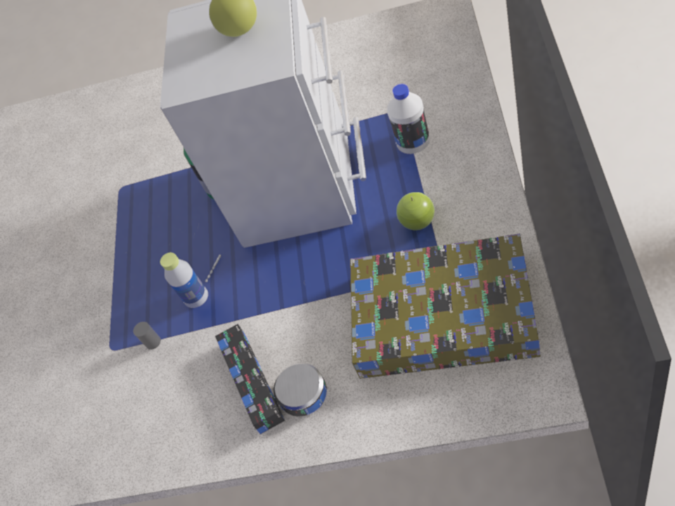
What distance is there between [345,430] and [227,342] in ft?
0.87

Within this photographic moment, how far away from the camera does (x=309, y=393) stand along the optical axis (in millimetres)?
1295

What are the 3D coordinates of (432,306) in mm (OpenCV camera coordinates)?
(155, 87, 1306)

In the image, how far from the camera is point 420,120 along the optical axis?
5.007ft

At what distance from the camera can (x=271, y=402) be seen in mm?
1301

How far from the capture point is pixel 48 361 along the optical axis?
151.4 cm

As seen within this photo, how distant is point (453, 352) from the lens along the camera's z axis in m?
1.25

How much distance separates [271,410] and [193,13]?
27.31 inches

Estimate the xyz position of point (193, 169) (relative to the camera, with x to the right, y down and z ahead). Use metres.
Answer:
(-0.286, -0.166, 1.584)

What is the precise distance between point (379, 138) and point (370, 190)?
139 millimetres

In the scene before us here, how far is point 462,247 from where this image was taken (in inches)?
53.47

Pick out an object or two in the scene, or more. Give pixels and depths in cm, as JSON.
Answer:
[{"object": "cylinder", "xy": [147, 335], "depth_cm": 143.4}]

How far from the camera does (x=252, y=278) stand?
150.6 centimetres

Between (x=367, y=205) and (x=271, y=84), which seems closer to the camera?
(x=271, y=84)

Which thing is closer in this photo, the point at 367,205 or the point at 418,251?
the point at 418,251

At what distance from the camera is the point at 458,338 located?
4.134ft

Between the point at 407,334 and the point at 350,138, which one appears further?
the point at 350,138

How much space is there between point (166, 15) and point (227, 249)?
2.27m
